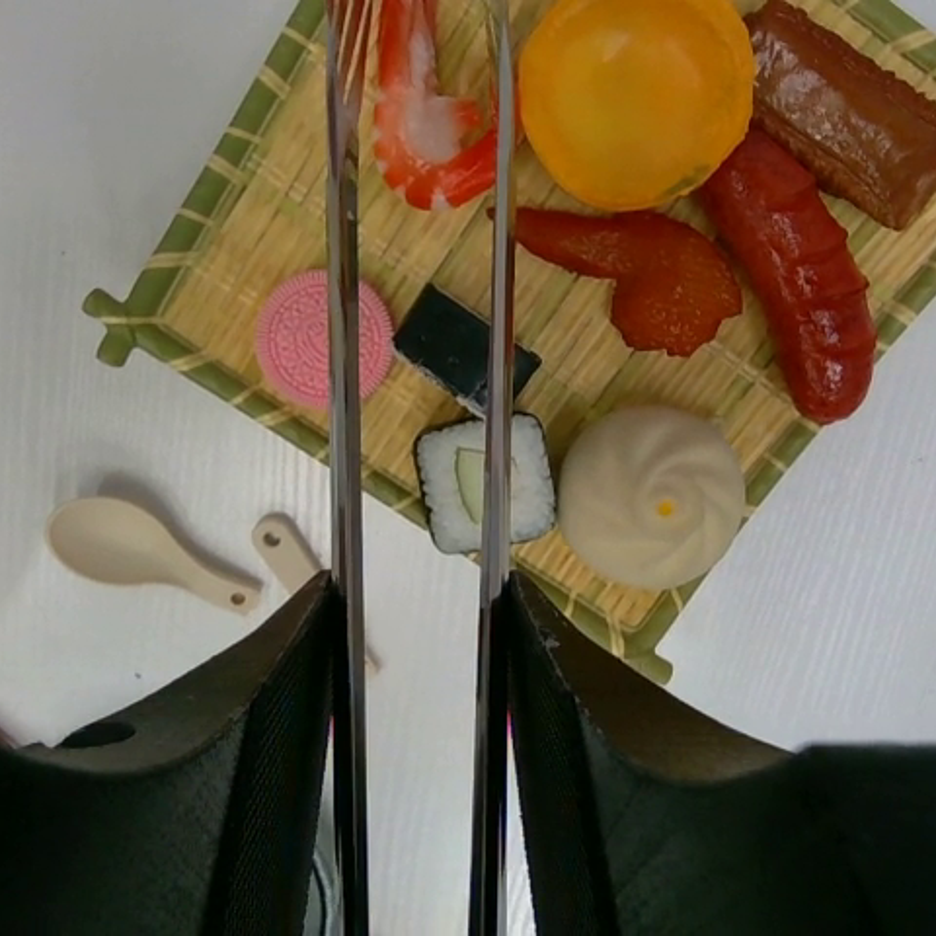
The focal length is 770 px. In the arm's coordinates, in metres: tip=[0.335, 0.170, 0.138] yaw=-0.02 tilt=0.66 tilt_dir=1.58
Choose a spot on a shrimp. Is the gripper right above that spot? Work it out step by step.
Shrimp: pixel (426, 108)
Where the gripper would land: (426, 475)
Offset right in the image ≈ -0.001 m
Offset up in the image ≈ 0.108 m
Image right, in the arm's axes = (cos(yaw), sin(yaw)) = (cos(-0.02), sin(-0.02)) = (1.000, -0.020)
Image up, in the arm's axes = (-sin(yaw), cos(yaw)) = (0.020, 1.000)
Move = offset right * image right + offset up * image up = -0.001 * (1.000, -0.020) + 0.108 * (0.020, 1.000) = (0.001, 0.108) m
Goal = tip + move = (0.335, 0.170) + (0.001, 0.108) = (0.336, 0.278) m
Length of the move = sqrt(0.001^2 + 0.108^2) = 0.108 m
Lined up (within 0.02 m)? 0.108 >= 0.02, so no
